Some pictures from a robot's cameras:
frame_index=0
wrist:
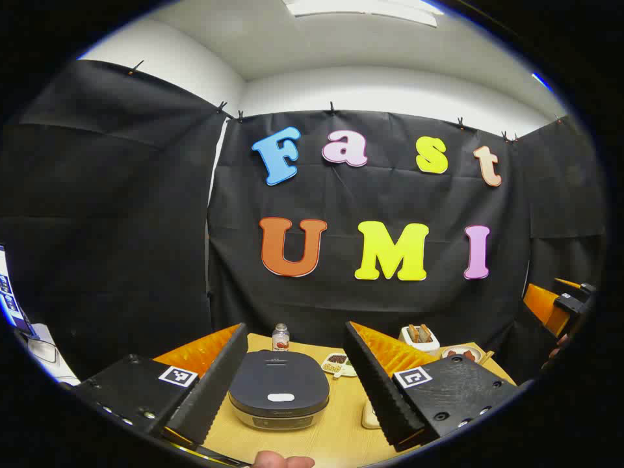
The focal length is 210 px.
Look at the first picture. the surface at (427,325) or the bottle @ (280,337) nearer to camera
The closer one is the bottle @ (280,337).
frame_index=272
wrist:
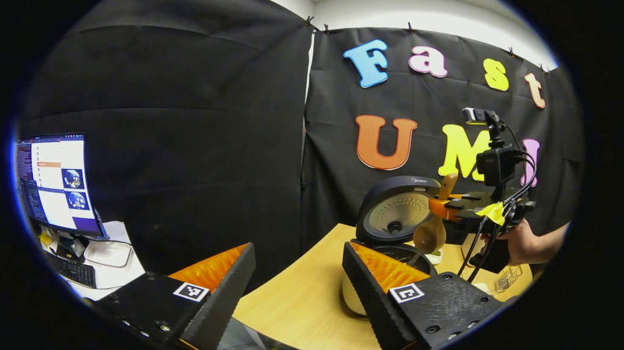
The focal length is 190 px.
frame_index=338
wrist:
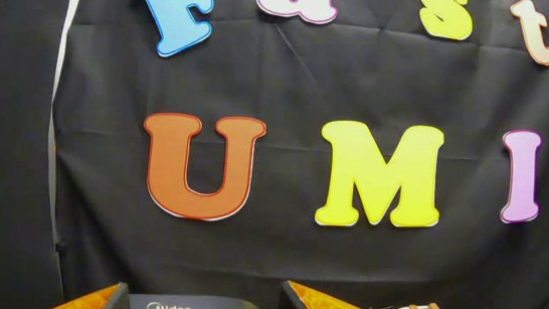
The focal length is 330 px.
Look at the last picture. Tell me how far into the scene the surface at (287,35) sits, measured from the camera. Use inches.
The camera is 33.0 inches from the surface at (287,35).
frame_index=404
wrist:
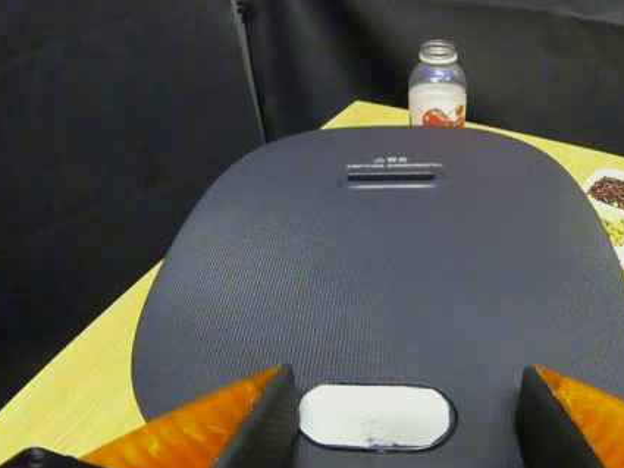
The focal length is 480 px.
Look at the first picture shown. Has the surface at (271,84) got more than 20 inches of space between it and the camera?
Yes.
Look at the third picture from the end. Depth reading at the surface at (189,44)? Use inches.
Its depth is about 18.1 inches.
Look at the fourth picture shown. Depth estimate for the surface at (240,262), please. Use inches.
7.9 inches, roughly.
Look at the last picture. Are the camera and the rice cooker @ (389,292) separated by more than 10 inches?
No.
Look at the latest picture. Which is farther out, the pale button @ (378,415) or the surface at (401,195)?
The surface at (401,195) sits farther back.
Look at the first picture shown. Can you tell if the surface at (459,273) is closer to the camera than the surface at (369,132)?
Yes.
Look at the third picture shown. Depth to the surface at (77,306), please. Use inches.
The surface at (77,306) sits about 4.0 inches away.
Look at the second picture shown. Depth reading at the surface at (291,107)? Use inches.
It's roughly 37.0 inches from the lens.
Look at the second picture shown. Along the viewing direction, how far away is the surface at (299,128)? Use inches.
Its depth is about 40.1 inches.
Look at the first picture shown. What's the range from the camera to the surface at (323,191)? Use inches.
Roughly 38.7 inches from the viewpoint.
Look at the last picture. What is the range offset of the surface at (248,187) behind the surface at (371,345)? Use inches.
2.8 inches more distance.
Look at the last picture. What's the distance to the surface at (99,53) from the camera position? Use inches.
About 26.5 inches.
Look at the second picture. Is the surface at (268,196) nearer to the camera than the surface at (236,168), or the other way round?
It's the surface at (236,168).
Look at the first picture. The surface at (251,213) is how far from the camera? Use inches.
39.9 inches or so.
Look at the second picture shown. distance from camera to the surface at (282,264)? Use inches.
It's 43.0 inches away.
